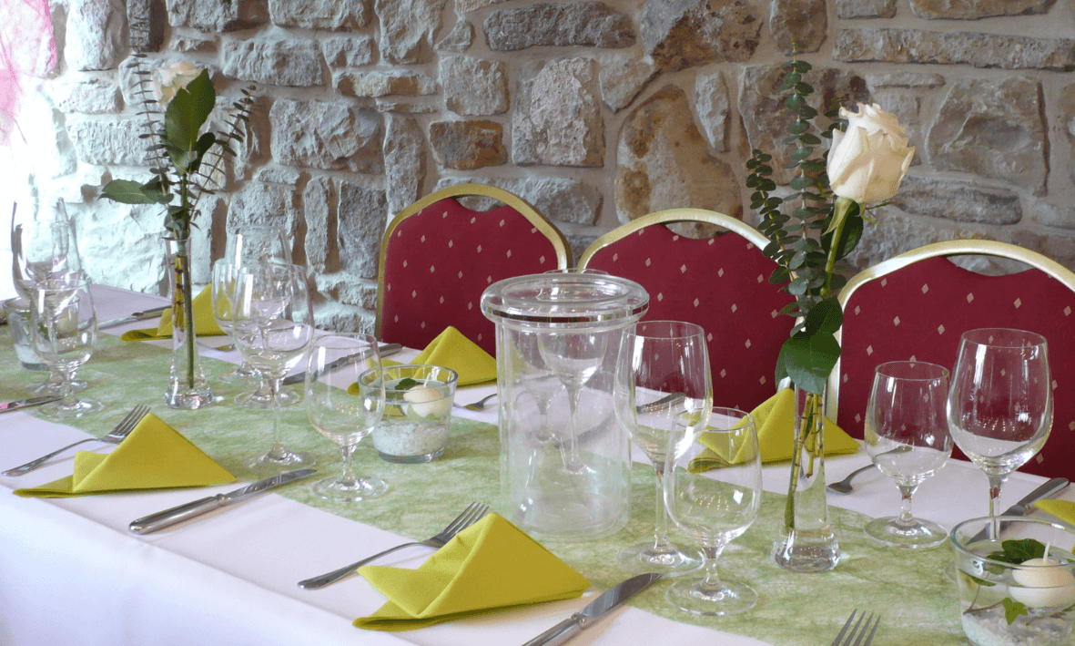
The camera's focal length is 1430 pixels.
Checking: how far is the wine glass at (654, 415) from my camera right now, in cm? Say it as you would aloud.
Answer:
one hundred twenty-one centimetres
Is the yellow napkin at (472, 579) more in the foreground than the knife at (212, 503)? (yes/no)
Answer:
yes
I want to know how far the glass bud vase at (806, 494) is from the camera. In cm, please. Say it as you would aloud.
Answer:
one hundred twenty-one centimetres
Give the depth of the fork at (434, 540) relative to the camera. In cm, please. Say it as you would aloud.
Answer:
one hundred twenty-six centimetres
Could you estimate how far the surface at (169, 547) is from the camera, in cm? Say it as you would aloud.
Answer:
one hundred twenty-five centimetres
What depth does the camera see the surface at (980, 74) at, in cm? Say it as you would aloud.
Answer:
one hundred ninety-two centimetres
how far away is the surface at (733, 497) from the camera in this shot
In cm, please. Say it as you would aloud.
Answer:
one hundred eleven centimetres
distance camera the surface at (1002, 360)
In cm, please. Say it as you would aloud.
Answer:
one hundred twenty centimetres
